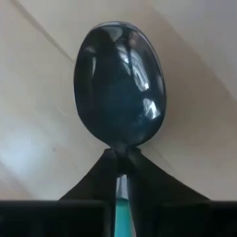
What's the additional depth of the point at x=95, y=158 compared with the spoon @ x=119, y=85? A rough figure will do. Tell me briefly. 3 centimeters farther.
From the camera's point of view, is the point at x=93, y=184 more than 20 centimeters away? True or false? False.
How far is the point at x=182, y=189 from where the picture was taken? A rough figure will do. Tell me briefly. Depth: 7 centimeters.
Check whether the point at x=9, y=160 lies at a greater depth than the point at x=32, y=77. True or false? True.
